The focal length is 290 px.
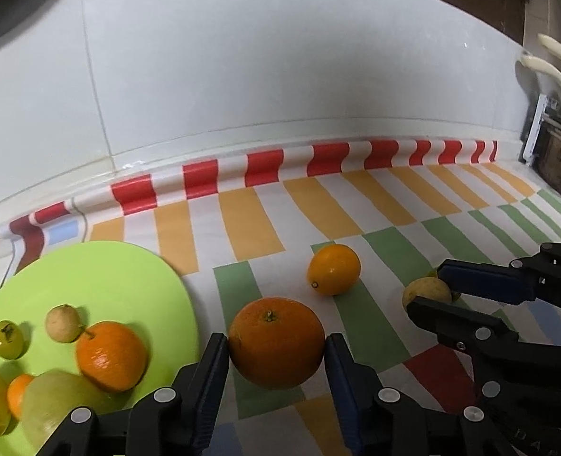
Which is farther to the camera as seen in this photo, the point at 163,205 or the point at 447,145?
the point at 447,145

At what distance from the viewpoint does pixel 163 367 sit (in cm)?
13.3

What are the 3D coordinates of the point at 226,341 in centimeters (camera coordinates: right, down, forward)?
(-2.2, 4.5, 10.9)

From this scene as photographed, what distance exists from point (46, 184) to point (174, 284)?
8.48 inches

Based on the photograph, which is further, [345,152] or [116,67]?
[345,152]

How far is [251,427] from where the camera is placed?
0.120 m

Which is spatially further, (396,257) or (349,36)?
(349,36)

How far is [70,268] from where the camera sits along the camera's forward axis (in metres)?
0.194

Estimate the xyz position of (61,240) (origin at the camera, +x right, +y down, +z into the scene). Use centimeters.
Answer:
(-23.4, 0.5, 24.9)

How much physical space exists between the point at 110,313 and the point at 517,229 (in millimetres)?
411

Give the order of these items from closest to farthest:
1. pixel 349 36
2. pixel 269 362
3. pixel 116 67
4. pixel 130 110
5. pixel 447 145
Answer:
pixel 269 362 < pixel 116 67 < pixel 130 110 < pixel 349 36 < pixel 447 145

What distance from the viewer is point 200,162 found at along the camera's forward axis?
0.277 metres

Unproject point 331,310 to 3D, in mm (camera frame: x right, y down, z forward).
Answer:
(33, 53, 182)

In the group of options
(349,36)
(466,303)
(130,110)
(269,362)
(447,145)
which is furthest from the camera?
(447,145)

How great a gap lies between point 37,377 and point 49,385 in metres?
0.011

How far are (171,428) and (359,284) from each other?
0.538 ft

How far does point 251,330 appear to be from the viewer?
10.6 cm

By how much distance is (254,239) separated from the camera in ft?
0.787

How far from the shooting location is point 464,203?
11.73 inches

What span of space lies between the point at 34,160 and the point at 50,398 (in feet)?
0.845

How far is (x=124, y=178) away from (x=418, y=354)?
11.50 inches

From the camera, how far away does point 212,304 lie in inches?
7.30

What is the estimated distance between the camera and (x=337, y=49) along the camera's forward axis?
272 millimetres
